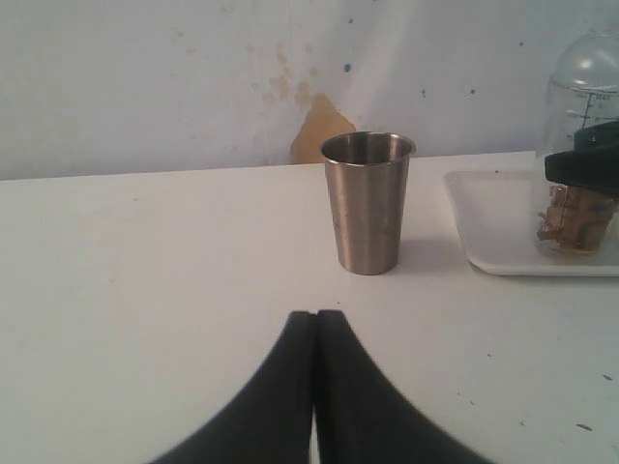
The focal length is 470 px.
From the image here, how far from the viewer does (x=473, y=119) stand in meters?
0.750

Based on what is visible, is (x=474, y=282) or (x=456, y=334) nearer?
(x=456, y=334)

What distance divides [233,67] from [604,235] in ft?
1.724

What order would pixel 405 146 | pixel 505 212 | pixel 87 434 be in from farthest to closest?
pixel 505 212 → pixel 405 146 → pixel 87 434

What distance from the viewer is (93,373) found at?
0.379 meters

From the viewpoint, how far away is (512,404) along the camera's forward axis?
1.081ft

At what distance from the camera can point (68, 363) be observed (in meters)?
0.389

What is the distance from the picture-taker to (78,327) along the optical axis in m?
0.429

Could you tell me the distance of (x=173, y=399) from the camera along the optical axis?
1.150 feet

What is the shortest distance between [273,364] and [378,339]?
0.320m

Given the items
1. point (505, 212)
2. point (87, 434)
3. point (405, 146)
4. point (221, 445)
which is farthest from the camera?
point (505, 212)

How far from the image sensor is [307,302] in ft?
1.445

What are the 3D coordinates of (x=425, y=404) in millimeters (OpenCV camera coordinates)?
(81, 135, 333)

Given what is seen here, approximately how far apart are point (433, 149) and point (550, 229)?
0.330m

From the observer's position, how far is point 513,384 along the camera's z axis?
34.4 centimetres

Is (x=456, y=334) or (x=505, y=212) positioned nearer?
(x=456, y=334)

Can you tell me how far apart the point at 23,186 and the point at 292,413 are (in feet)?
2.604

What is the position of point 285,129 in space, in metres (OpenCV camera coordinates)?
(-0.035, -0.130, 0.759)

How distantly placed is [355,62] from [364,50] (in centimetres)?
2.0

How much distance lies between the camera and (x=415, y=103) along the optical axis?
0.738m

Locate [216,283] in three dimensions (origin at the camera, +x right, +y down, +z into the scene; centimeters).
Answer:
(-9.2, 7.3, 47.5)

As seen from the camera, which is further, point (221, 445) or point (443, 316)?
point (443, 316)

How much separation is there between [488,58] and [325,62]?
0.240m
